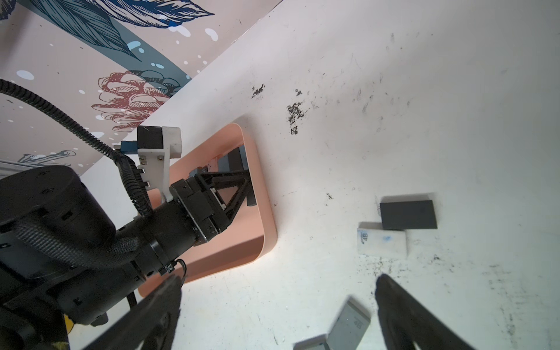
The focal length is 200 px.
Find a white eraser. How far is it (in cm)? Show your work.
Location: (383, 243)
Edges: (381, 256), (382, 230)
Size in pixels = sqrt((382 - 381)^2 + (256 - 230)^2) = 26 px
Real size ≈ 2.4 cm
Distance = focal length * real size / size in pixels = 200 * 2.4 / 26 = 18.5 cm
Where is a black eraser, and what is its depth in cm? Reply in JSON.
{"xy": [403, 215], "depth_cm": 19.2}
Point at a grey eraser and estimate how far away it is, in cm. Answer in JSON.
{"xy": [351, 326], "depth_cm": 19.5}
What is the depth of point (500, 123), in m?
0.177
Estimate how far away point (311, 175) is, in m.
0.258
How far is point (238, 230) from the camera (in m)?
0.297
